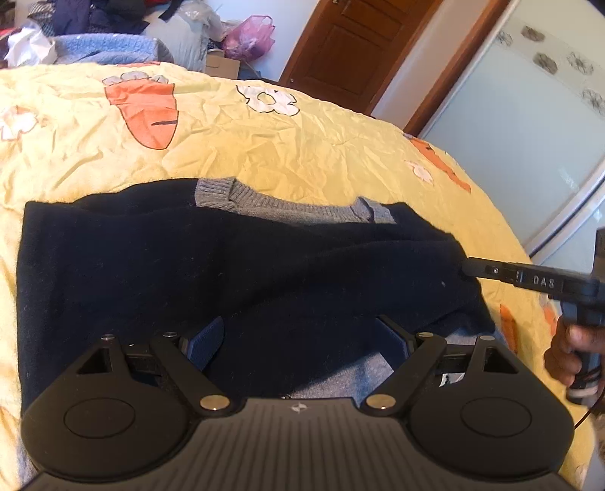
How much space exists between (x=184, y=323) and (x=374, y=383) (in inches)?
5.04

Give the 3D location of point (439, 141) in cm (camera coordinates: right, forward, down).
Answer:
(65.1, 113.7, -51.9)

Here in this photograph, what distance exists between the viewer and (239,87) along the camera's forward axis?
1.196 ft

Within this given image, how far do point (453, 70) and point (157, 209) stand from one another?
1.371 metres

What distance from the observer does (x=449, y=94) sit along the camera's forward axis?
40.85 inches

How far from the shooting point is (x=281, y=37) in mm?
1586

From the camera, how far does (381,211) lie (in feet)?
1.009

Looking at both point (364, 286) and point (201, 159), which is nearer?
point (364, 286)

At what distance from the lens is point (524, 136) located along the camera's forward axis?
2.451 ft

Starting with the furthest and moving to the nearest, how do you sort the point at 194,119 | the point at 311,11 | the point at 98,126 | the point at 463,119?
the point at 311,11 → the point at 463,119 → the point at 194,119 → the point at 98,126

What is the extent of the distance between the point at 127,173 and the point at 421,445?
0.814 feet

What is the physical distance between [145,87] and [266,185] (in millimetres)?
215

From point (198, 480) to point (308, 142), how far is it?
35.5 centimetres

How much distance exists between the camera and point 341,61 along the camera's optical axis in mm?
1806

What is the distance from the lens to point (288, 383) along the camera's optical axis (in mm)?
150

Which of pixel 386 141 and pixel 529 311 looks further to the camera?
pixel 386 141

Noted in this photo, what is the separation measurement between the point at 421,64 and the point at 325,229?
232.7cm

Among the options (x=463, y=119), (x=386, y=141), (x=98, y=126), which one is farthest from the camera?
(x=463, y=119)

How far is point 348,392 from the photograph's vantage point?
0.536 feet

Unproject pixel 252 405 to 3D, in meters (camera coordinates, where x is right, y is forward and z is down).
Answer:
(-0.010, 0.056, 0.034)

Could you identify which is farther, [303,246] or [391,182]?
[391,182]

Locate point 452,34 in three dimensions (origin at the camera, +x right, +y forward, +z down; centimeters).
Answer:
(116.2, 143.3, -165.7)

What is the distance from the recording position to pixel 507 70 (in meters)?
0.754
